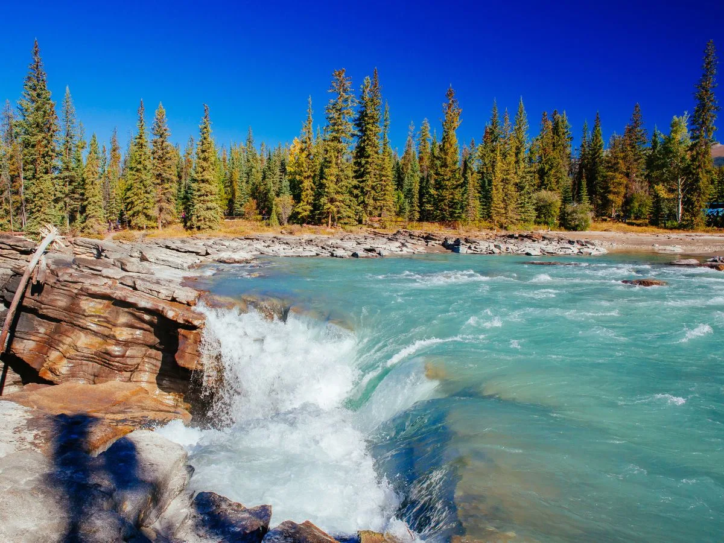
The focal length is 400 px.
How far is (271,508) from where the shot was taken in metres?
4.64

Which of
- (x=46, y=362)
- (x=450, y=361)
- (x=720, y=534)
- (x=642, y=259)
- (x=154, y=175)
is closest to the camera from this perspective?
(x=720, y=534)

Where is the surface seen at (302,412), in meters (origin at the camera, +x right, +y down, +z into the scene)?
(-1.30, 3.09, 8.81)

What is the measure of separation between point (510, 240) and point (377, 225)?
16.2 meters

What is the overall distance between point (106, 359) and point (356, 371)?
7.06m

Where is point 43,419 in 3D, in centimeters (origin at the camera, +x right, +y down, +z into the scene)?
(-453, 210, 572)

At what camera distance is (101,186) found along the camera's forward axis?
182 feet

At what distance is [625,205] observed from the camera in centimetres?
6088

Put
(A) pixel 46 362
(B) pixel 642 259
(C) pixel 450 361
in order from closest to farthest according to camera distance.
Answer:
(C) pixel 450 361
(A) pixel 46 362
(B) pixel 642 259

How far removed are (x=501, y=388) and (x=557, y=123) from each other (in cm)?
7397

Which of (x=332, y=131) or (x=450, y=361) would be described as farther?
(x=332, y=131)

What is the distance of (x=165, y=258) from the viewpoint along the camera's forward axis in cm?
2433

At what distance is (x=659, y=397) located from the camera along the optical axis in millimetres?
7500

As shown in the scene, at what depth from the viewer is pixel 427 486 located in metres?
5.55

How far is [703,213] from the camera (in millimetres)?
47594

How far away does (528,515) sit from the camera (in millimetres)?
4777

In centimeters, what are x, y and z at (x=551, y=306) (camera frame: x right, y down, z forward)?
(675, 124, 1438)

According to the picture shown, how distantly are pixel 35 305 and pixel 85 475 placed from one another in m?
10.4

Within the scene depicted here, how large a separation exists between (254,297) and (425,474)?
33.1ft

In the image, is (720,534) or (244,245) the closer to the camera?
(720,534)

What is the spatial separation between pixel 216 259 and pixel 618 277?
2464 cm

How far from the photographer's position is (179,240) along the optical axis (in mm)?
35781

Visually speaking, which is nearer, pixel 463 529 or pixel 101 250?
pixel 463 529
